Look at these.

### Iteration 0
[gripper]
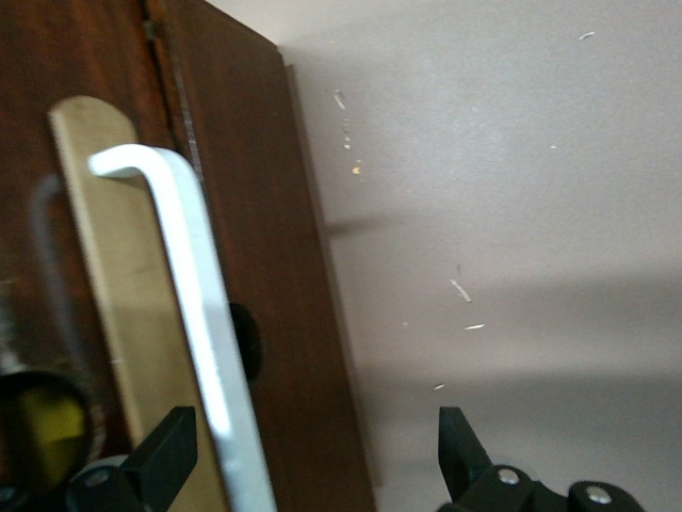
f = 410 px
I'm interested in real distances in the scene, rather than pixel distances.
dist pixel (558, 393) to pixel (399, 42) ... 9 in
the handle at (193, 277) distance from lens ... 5 in

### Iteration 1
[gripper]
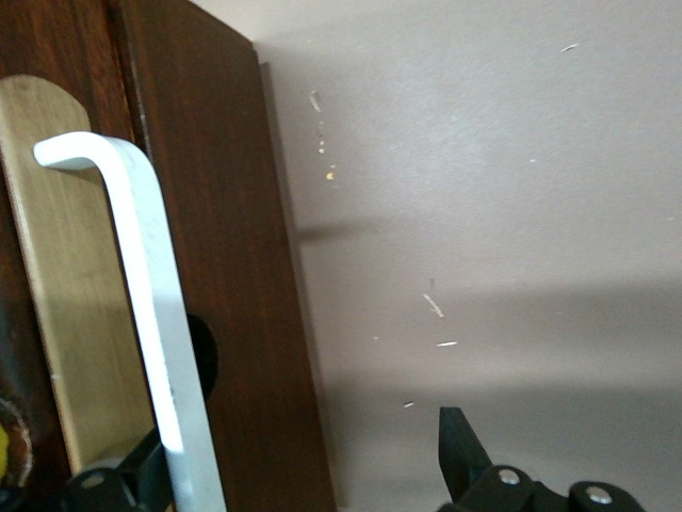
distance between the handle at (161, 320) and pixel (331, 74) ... 7 in
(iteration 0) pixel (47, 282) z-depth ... 5 in
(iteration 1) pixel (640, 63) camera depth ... 8 in

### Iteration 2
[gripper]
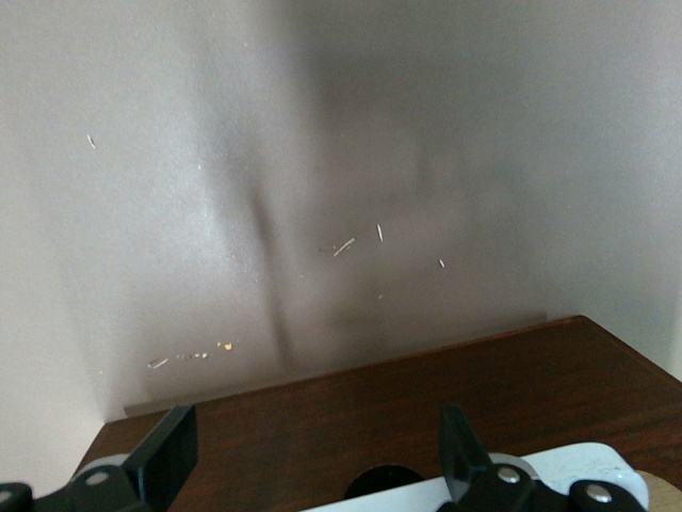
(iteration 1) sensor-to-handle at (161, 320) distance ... 5 in

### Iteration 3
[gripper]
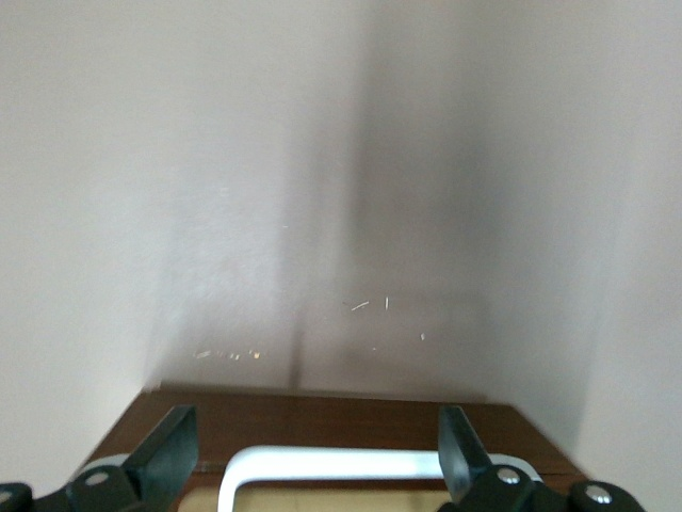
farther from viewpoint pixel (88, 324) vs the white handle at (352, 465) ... pixel (88, 324)
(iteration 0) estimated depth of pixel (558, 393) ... 9 in
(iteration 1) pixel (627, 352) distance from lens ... 8 in
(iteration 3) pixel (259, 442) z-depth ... 11 in
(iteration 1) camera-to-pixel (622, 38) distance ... 8 in
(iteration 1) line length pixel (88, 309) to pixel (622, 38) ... 10 in
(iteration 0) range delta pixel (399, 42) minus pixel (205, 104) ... 2 in
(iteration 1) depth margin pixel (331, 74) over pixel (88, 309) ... 5 in
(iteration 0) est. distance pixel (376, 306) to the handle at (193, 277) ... 7 in
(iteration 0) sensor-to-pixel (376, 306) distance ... 11 in
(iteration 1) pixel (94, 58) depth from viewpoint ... 6 in
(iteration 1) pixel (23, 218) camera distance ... 5 in
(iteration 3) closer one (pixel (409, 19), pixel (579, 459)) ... pixel (409, 19)
